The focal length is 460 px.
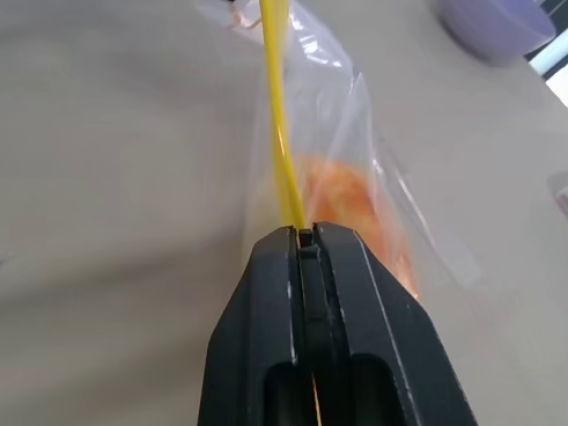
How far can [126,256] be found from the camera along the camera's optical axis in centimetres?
16.7

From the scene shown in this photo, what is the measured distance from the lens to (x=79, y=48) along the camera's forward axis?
20.2 centimetres

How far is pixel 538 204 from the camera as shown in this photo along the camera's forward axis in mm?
370

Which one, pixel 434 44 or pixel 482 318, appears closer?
pixel 482 318

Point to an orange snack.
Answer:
(344, 204)

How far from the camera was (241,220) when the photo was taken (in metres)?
0.204

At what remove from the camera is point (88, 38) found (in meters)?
0.207

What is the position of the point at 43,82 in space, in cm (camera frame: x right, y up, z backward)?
(-10.0, 5.4, -18.3)

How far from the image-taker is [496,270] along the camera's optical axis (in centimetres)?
29.3

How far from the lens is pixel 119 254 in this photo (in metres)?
0.167

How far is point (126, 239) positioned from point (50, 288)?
33 mm

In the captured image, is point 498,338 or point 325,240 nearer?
point 325,240

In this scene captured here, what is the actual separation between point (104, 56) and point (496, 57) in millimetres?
368

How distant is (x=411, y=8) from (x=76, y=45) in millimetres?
345

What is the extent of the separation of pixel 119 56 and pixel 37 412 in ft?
0.514

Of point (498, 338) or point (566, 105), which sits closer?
point (498, 338)

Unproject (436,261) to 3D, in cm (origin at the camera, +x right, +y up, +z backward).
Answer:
(8.7, -2.7, -26.5)

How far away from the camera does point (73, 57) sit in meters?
0.197
